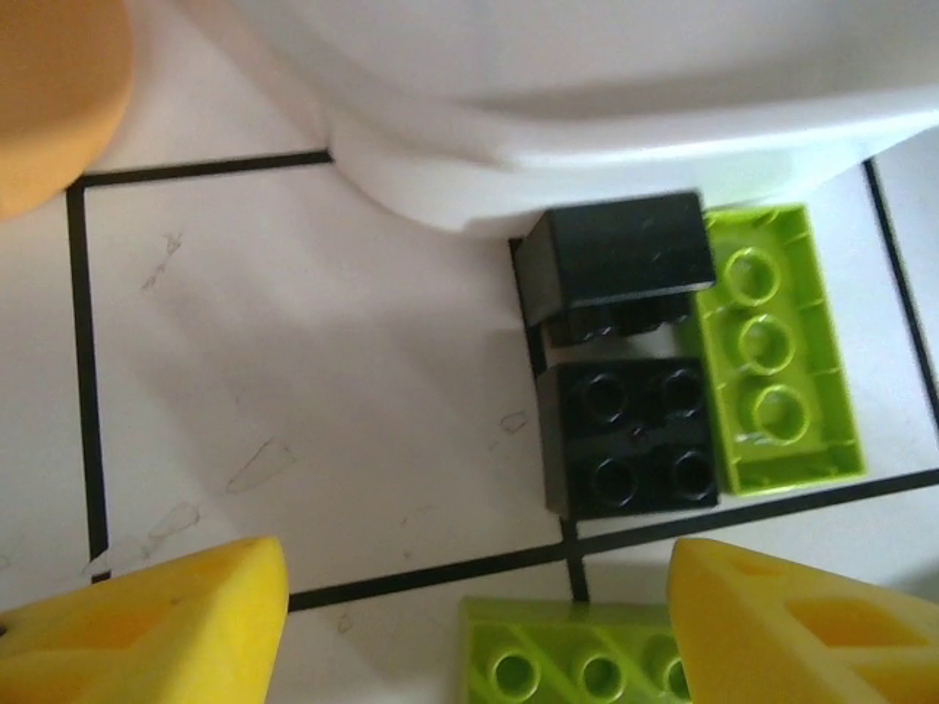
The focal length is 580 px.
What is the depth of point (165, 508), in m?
0.123
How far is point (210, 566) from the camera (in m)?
0.080
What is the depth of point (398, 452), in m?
0.130
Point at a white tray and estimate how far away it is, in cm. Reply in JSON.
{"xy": [496, 128], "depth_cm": 7.3}
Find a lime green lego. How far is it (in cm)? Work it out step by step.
Location: (760, 326)
Endpoints: (737, 211), (797, 486)
Size in pixels = √((797 - 737)² + (486 - 211)²) = 281 px
Actual size ≈ 6.4 cm
Distance from the camera = focal length × actual size / size in pixels = 580 × 6.4 / 281 = 13.2 cm
